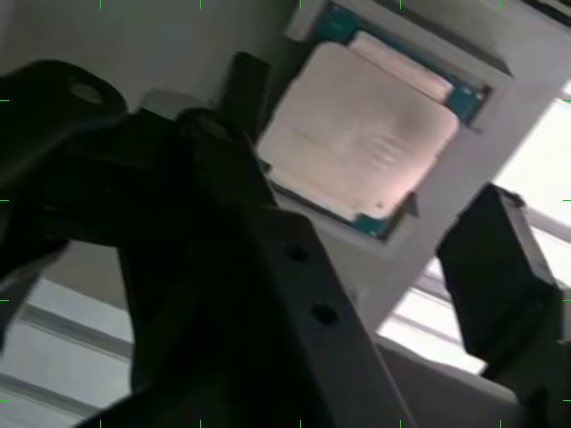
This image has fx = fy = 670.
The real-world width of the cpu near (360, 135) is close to 0.04 m.
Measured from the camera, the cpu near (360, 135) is 0.18 m away.
